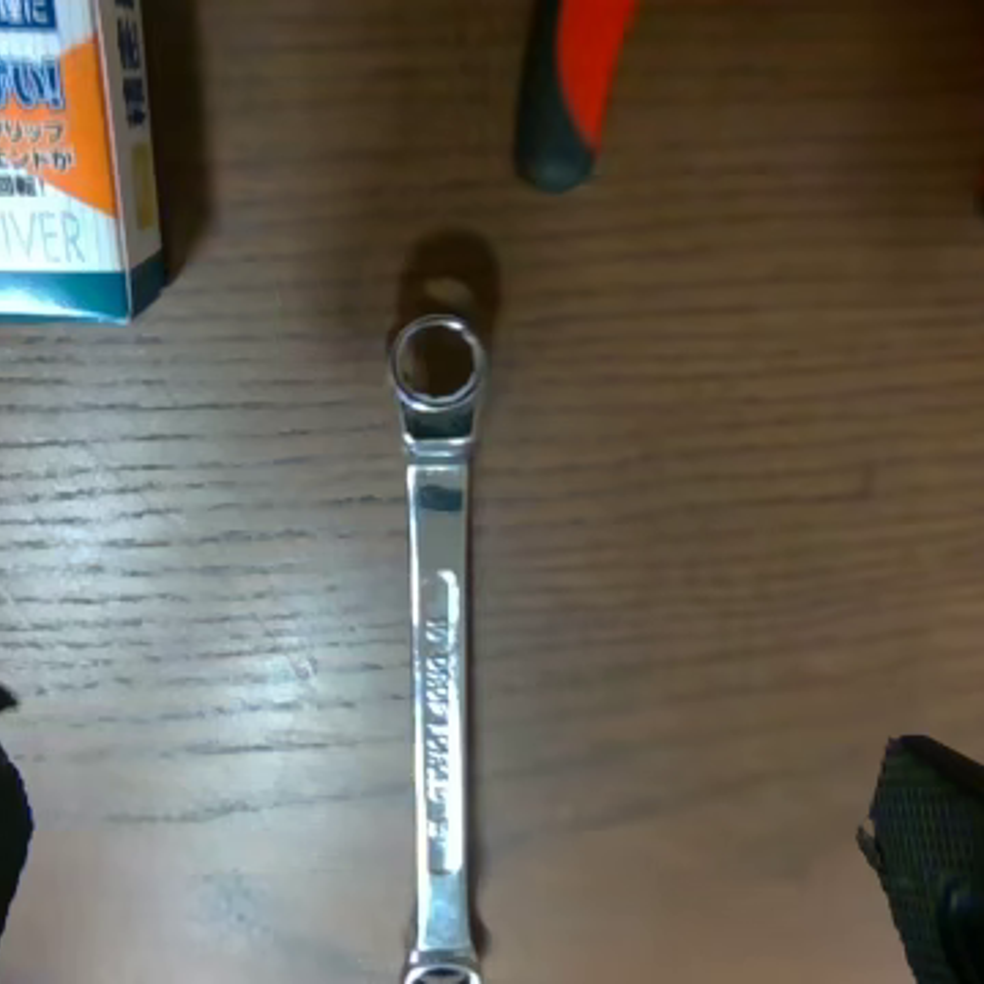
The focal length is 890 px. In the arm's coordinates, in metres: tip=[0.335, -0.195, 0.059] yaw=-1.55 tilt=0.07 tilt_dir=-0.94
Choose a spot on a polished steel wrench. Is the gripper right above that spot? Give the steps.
Polished steel wrench: at (438, 414)
Going straight down, the gripper lands at: (419, 538)
Error right in the picture ~ 0.003 m
Error up in the picture ~ 0.026 m
Picture right, in the arm's axes = (cos(yaw), sin(yaw)) = (cos(-1.55), sin(-1.55)) = (0.021, -1.000)
Picture up, in the arm's axes = (-sin(yaw), cos(yaw)) = (1.000, 0.021)
Move = error right * picture right + error up * picture up = 0.003 * (0.021, -1.000) + 0.026 * (1.000, 0.021) = (0.026, -0.002) m
Target = tip + move = (0.335, -0.195) + (0.026, -0.002) = (0.361, -0.197) m
Length of the move = sqrt(0.026**2 + (-0.002)**2) = 0.026 m
Lined up (within 0.02 m)? 0.026 >= 0.02, so no
